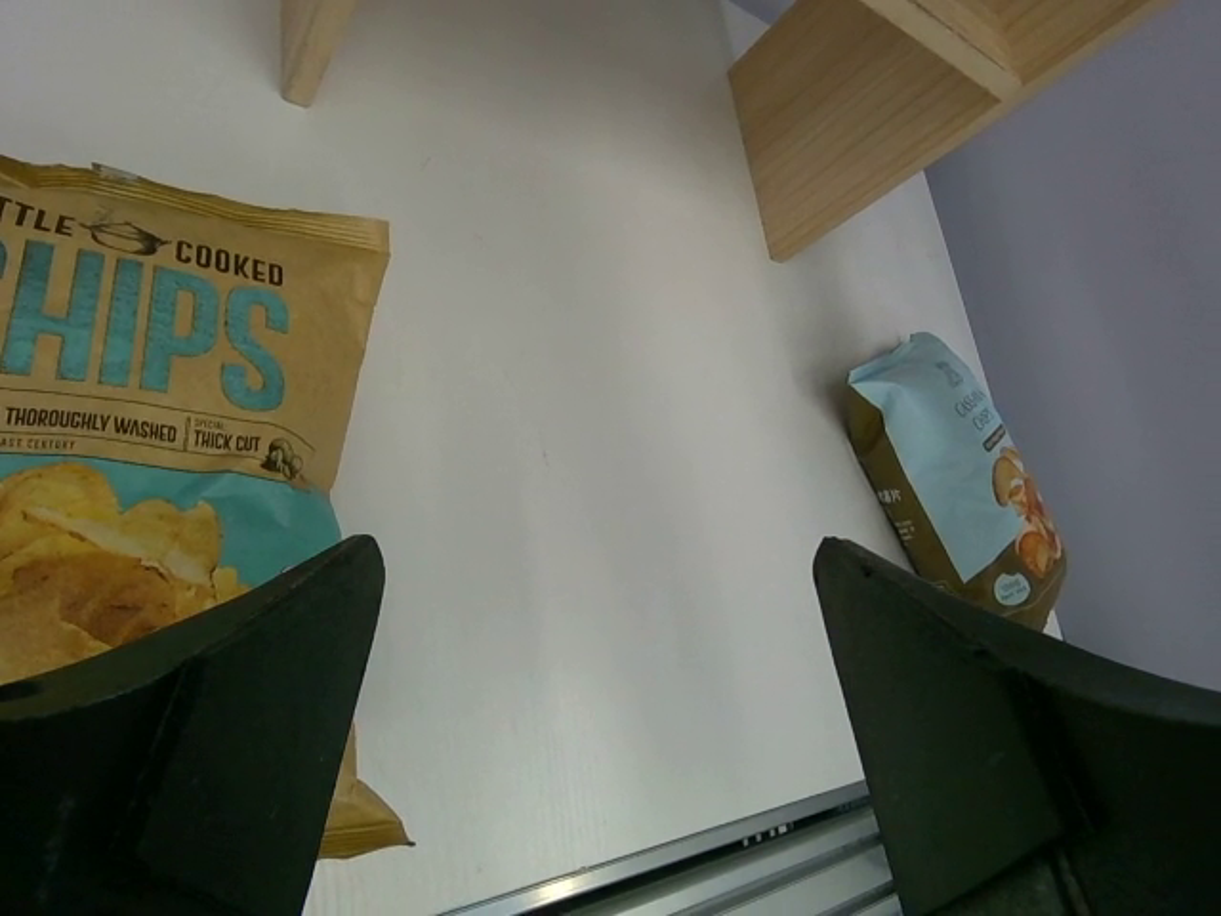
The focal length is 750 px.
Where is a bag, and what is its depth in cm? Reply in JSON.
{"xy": [943, 466], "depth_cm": 55.9}
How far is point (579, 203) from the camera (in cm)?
50.2
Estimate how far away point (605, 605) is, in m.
0.414
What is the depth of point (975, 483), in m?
0.557
